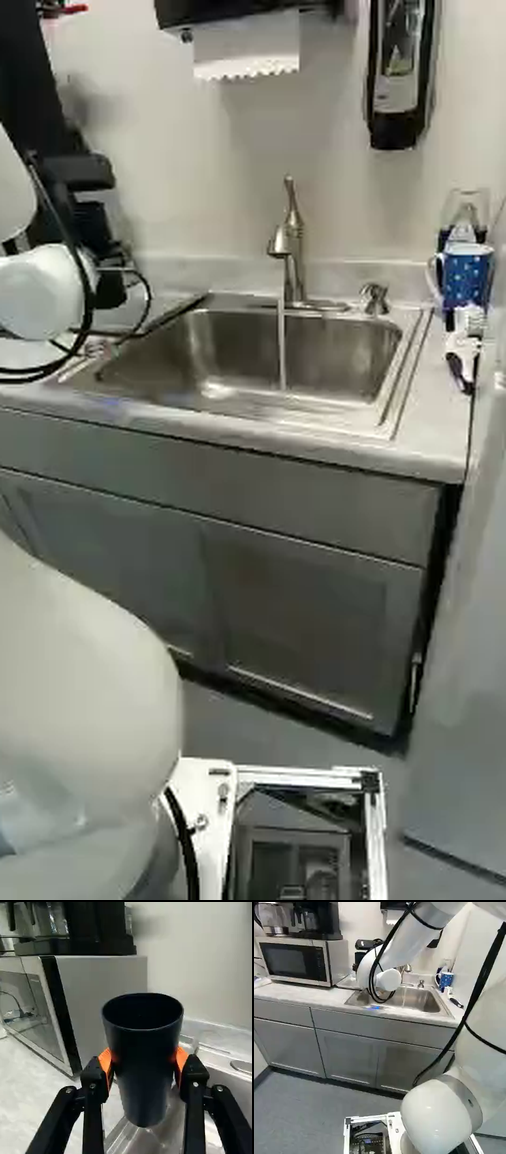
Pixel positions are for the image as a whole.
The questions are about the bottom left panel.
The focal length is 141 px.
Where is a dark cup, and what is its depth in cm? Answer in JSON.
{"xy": [143, 1054], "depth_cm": 11.0}
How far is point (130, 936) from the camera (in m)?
0.482
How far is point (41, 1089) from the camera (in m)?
0.371
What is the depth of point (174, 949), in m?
0.520
